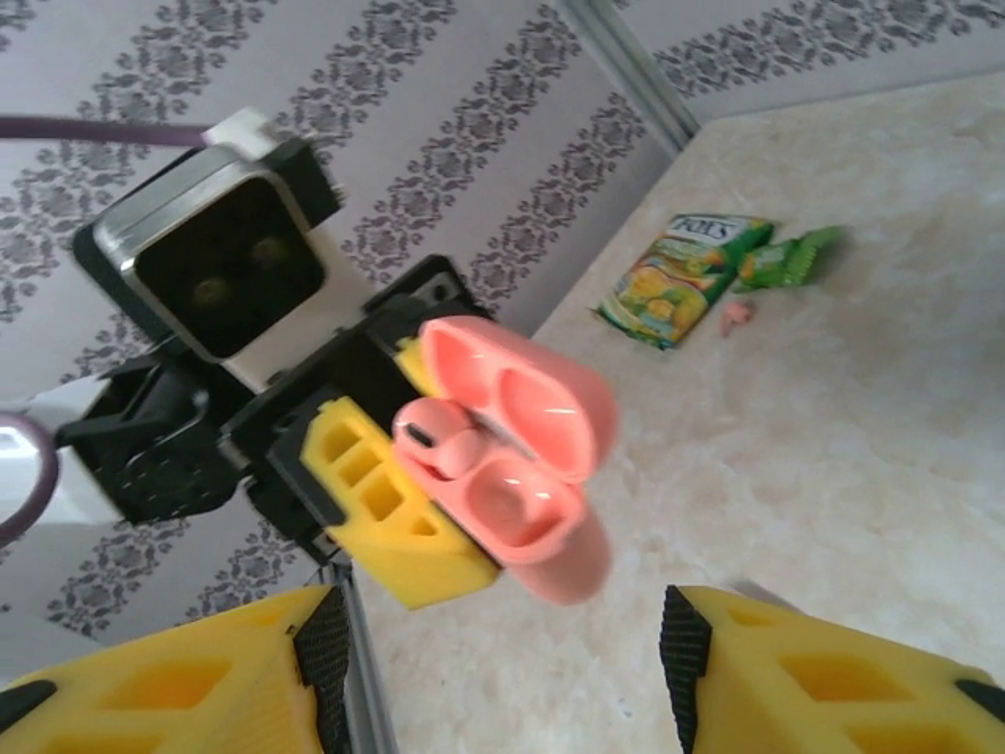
Question: Would a robot that believes the pink earbud at pixel (437, 432) is further left than the green packet at pixel (688, 266) in this view be mistaken?
Answer: no

Question: To drag a selection box from the center of the green packet at pixel (688, 266) to the center of the pink earbud at pixel (437, 432) in top-origin pixel coordinates, would the y displacement be negative or positive?
Answer: positive

Question: If sunlight bounced off a mirror at the green packet at pixel (688, 266) and landed on the pink earbud at pixel (437, 432), which way in the frame would the reflected light travel, right or left?
Answer: left

Question: Consider two claims. First: the pink earbud at pixel (437, 432) is farther from the lens than the green packet at pixel (688, 266). Second: the green packet at pixel (688, 266) is farther from the lens than the pink earbud at pixel (437, 432). Which one is correct, the second claim or the first claim?
Answer: the second claim

Question: With only a small cloth at hand, which would be harder to cover completely, the pink earbud at pixel (437, 432) or the green packet at pixel (688, 266)?
Answer: the green packet

